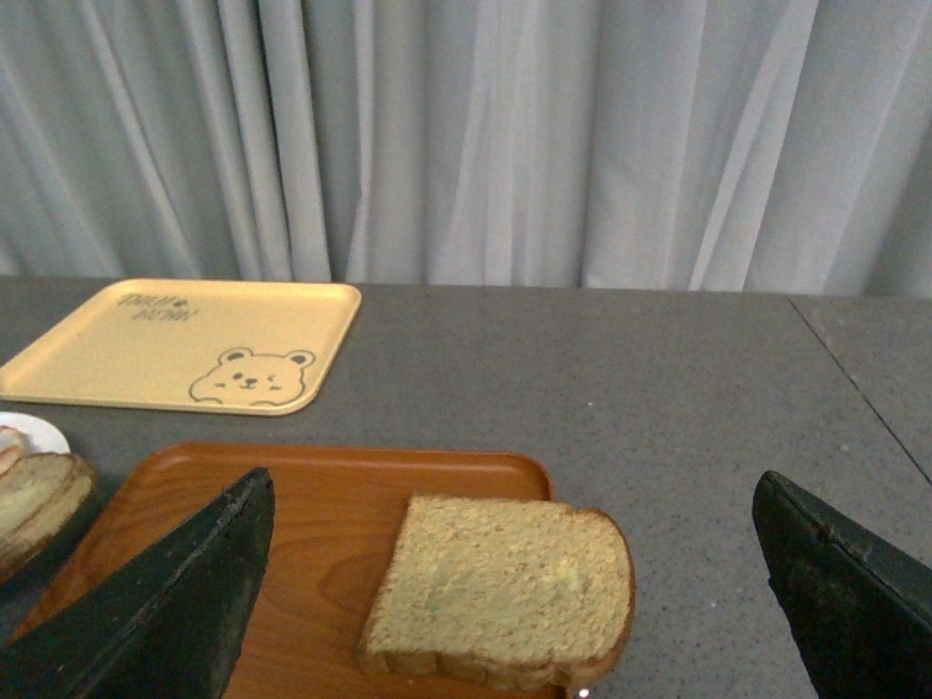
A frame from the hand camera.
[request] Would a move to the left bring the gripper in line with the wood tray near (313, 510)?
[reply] yes
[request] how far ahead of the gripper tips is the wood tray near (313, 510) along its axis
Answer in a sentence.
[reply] The remaining forward travel before the fingers are even with the wood tray near (313, 510) is 0.223 metres.
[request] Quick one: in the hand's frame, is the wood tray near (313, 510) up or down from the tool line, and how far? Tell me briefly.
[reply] The gripper should go 0.230 metres down.
